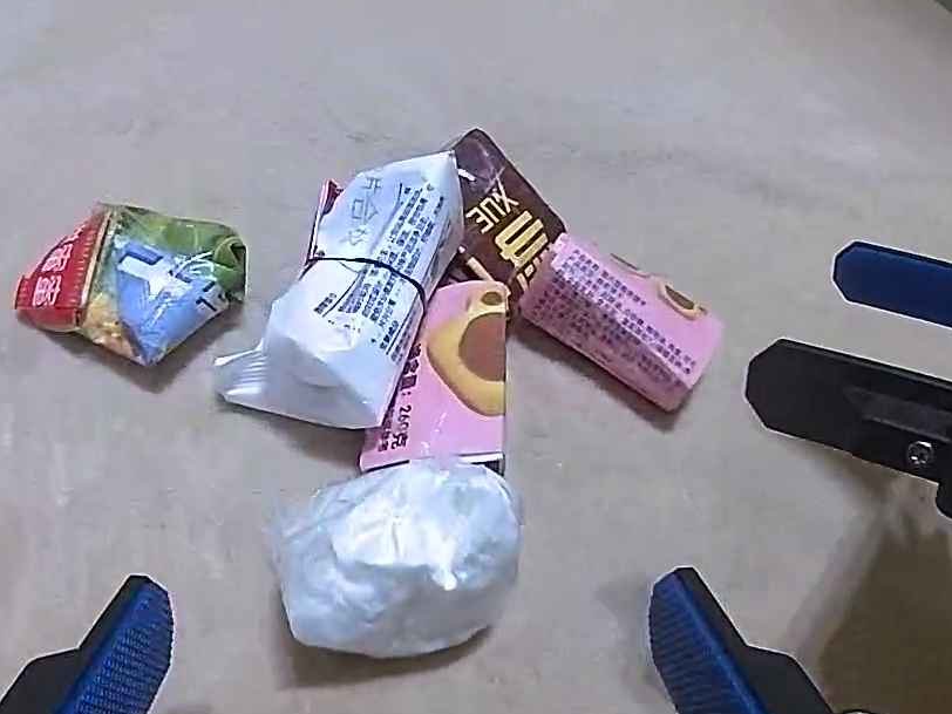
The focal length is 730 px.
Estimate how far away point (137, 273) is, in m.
0.199
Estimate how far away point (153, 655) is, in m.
0.107
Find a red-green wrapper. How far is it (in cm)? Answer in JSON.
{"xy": [131, 284], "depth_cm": 19.8}
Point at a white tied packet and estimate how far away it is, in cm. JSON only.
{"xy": [347, 308], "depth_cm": 18.4}
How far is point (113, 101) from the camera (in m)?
0.273
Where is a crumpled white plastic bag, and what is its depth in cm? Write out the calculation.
Position in the image: (399, 559)
Endpoints: (278, 583), (519, 539)
Apparent size = √((519 − 278)² + (583 − 539)²) = 245 px
Actual size ≈ 5.2 cm
Depth = focal length × actual size ÷ apparent size = 730 × 5.2 ÷ 245 = 15.5 cm
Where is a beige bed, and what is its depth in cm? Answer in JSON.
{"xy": [59, 83], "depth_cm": 27.8}
